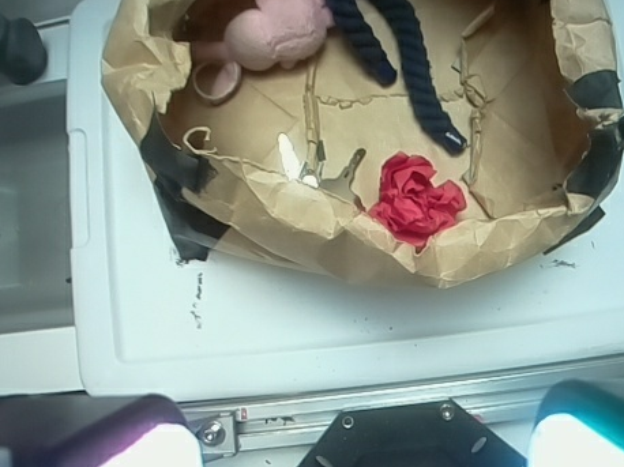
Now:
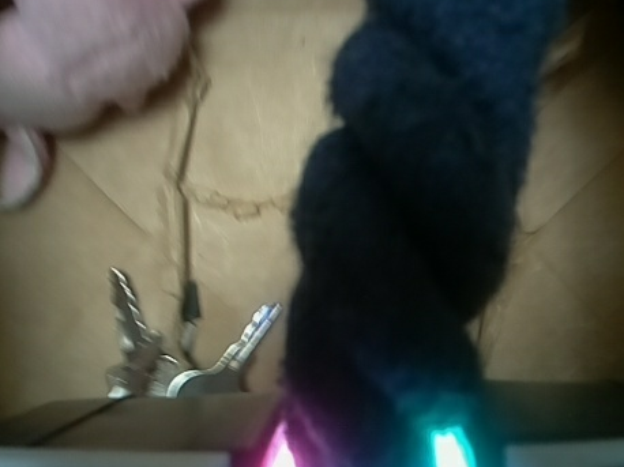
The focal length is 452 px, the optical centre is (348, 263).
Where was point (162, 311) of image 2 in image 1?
[306, 153]
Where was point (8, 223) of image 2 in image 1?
[219, 117]
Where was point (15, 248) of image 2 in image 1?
[223, 129]
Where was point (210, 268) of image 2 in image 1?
[328, 133]
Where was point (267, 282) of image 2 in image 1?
[358, 138]
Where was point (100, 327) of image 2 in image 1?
[270, 167]
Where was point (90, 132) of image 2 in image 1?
[264, 72]
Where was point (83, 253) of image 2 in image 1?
[261, 130]
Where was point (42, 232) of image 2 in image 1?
[238, 120]
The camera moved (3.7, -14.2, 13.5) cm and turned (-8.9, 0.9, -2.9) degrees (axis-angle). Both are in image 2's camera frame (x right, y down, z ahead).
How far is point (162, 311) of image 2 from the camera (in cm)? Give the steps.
Same point in image 1: (306, 153)
Lens distortion: small
With the camera's turn undone = (306, 153) rotated by (8.9, -0.9, 2.9) degrees = (304, 73)
Shift in y = 73 − 311 = -238 px
Pixels from centre = 73 − 263 = -190 px
Depth = (focal length × move down − pixels from centre × move ahead) / shift = (452 × (-14.2) − (-190) × 13.5) / (-238) = (-6418.4 − (-2565)) / (-238) = -3853.4 / (-238) = 16.2 cm
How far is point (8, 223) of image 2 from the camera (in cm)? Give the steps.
Same point in image 1: (219, 117)
Lens distortion: too large to triangulate
Depth ≈ 16.1 cm
